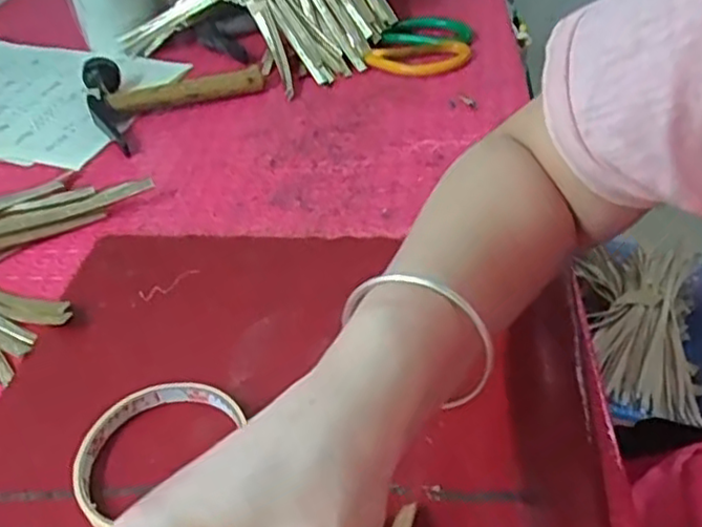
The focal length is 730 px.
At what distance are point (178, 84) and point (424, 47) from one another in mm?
229

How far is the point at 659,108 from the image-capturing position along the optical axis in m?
0.276

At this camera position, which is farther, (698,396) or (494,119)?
(698,396)

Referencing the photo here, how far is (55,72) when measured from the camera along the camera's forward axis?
716 millimetres

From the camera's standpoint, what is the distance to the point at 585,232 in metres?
0.348

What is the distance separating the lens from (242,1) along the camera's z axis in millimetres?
676

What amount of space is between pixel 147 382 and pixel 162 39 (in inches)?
17.88

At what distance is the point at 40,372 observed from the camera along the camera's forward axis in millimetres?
415

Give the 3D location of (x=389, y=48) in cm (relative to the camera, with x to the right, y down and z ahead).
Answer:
(3.7, -20.2, 68.7)

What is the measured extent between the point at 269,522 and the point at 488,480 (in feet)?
0.552

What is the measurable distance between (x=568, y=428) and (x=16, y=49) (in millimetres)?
701

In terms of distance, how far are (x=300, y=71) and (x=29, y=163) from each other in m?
0.249

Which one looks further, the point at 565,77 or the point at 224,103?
the point at 224,103

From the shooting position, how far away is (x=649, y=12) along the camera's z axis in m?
0.272

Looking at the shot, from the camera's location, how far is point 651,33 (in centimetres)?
27.0

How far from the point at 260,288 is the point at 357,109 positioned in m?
0.244

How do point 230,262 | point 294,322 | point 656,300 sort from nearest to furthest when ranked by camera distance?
point 294,322, point 230,262, point 656,300

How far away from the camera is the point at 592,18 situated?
307 millimetres

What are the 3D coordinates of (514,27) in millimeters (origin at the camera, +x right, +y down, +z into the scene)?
(161, -232, 718)

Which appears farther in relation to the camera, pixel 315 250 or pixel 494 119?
pixel 494 119

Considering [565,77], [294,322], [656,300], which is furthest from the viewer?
[656,300]

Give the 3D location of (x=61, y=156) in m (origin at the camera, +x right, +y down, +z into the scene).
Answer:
(-0.248, -0.091, 0.626)

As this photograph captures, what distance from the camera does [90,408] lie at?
0.373 m
